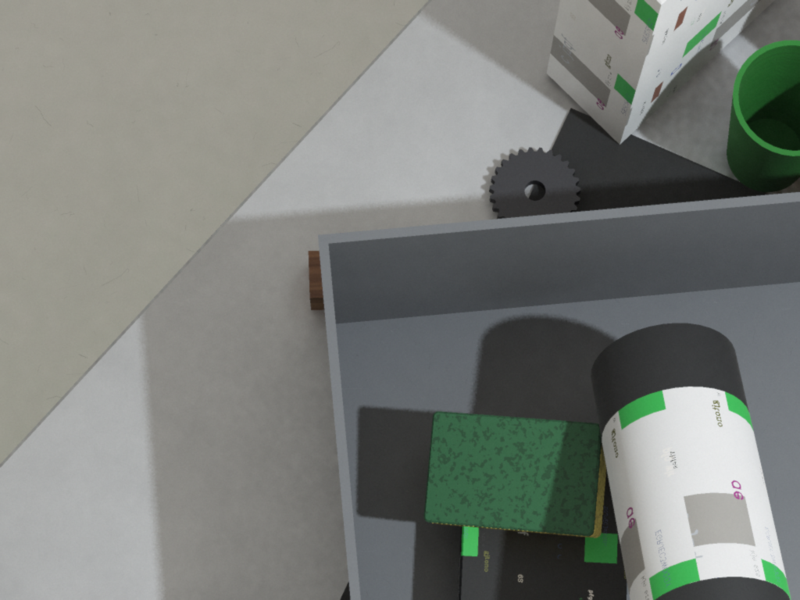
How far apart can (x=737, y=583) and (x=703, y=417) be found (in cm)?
9.5

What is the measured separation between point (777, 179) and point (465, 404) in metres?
0.213

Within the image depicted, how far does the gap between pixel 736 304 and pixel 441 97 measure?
0.205 m

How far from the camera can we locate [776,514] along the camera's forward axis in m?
1.370

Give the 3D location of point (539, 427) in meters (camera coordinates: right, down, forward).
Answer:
(0.072, 0.066, 1.294)

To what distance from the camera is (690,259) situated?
133.1 cm

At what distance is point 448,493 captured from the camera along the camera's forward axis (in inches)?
51.24

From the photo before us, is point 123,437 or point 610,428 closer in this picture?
point 610,428

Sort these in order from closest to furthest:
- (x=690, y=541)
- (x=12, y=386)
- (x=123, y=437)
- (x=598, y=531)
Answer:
(x=690, y=541)
(x=598, y=531)
(x=123, y=437)
(x=12, y=386)

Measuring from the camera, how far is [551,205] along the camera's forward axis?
4.613ft

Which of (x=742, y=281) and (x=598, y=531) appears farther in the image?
(x=742, y=281)

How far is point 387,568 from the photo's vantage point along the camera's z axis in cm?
136.1

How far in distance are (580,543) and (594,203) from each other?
207mm

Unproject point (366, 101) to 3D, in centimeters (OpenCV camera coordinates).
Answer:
(-1.9, -11.3, 143.0)

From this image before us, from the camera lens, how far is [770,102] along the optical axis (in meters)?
1.402

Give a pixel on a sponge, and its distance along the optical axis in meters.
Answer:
(516, 474), 1.294 meters

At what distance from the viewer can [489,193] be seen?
1.417 metres

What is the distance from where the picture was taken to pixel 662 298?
55.10 inches
